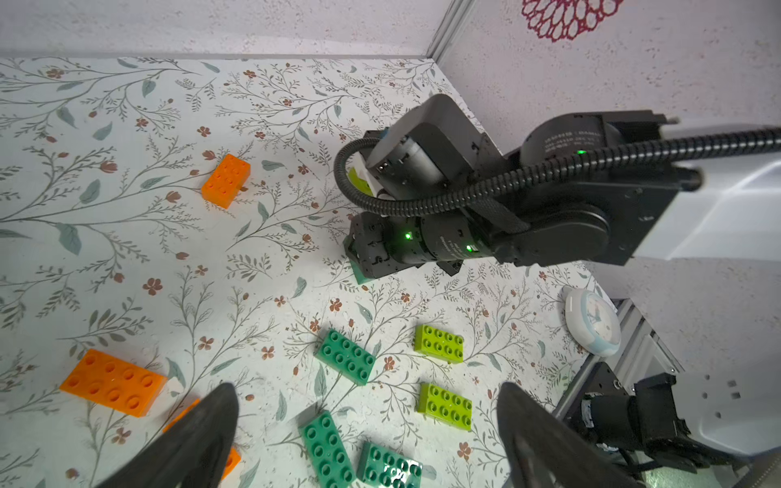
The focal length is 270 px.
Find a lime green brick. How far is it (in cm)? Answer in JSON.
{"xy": [440, 404], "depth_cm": 32.5}
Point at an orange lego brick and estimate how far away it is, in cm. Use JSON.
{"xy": [104, 380], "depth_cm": 22.9}
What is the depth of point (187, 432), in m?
0.071
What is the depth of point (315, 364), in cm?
31.2
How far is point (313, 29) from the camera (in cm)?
55.2
